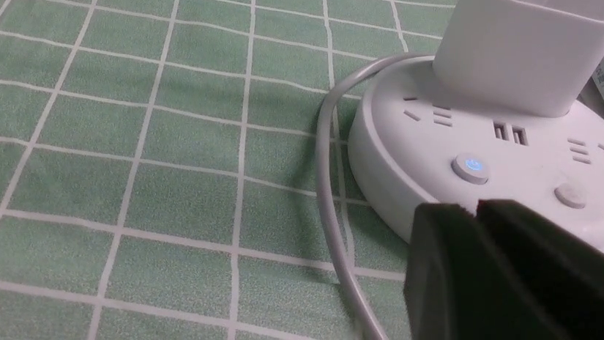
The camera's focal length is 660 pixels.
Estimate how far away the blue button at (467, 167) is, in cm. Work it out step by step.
Actual span ≈ 1.6 cm
Edges: (453, 160), (488, 177)
Span in the image = √((488 − 453)² + (177 − 160)²) = 39 px
Distance from the camera = focal length × actual span ÷ span in the image = 660 × 1.6 ÷ 39 = 27.1 cm
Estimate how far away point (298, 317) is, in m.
0.25
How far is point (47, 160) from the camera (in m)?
0.30
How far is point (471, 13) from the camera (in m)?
0.31
